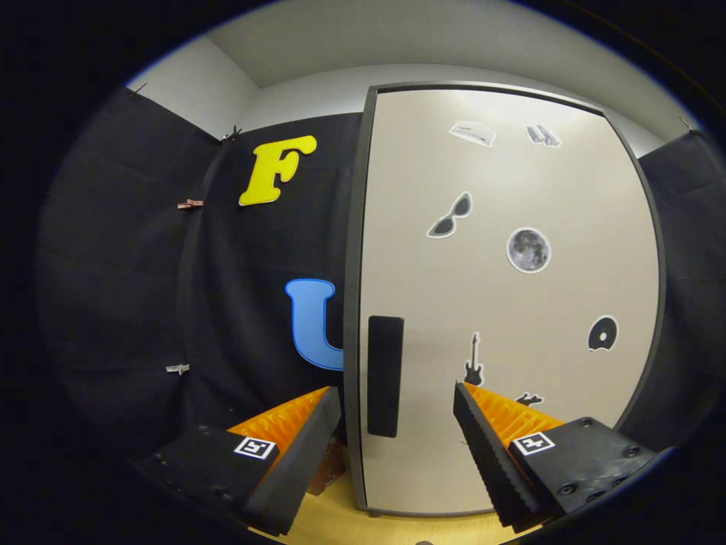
- Estimate the real-world distance between the cabinet door @ (511, 303) and the spot at pixel (551, 407). (Unit: inches) Just the number.
= 5.1
- What distance is there between the spot at pixel (533, 359) and the spot at pixel (431, 359)? (Unit: inches) Just the number.
= 3.5
- How far does the cabinet door @ (511, 303) lie from the point of view of this shot? (Unit: inches) Just the number.
= 6.7
- I need to know: is the spot at pixel (543, 214) over 14 inches from the camera?
= No.
- How far are the spot at pixel (528, 185) and the spot at pixel (543, 214) from each other? (Unit: inches) Just the number.
= 1.4
- What's the range from the camera to the spot at pixel (533, 359)? (Unit: inches) Just the number.
= 6.2
